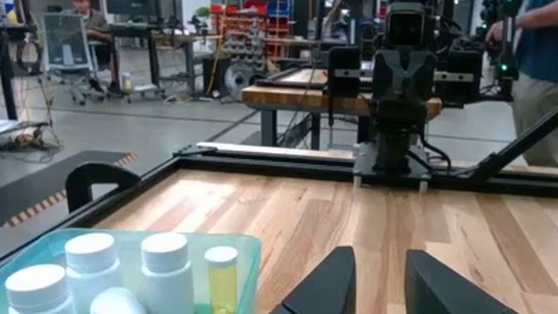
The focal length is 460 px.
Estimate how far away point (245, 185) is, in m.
0.73
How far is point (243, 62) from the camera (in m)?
5.31
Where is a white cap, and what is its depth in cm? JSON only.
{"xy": [90, 251], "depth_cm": 35.7}
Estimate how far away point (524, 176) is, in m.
0.78
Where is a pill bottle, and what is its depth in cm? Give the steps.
Pixel: (165, 294)
Endpoints: (141, 279), (192, 279)
Size in the image = 192 - 141 = 51 px
Physical size ≈ 4.0 cm
Depth = focal length · physical size / size in the image = 460 · 4.0 / 51 = 36.1 cm
